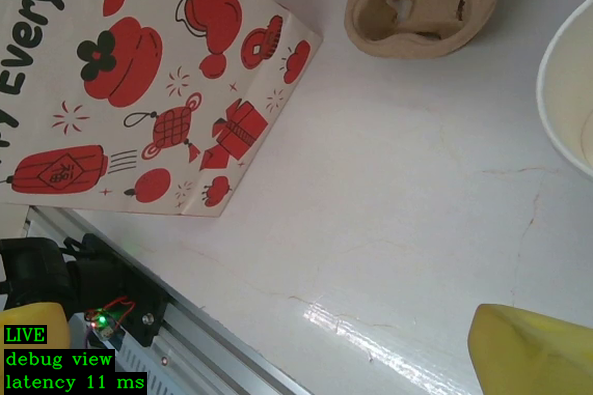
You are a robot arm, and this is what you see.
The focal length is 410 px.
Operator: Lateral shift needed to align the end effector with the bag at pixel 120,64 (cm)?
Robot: 9 to the left
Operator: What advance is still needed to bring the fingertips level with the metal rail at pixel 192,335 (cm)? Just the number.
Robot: 25
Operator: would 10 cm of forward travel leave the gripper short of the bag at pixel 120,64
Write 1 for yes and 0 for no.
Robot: 1
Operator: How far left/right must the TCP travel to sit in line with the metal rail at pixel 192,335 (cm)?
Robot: 8 to the left
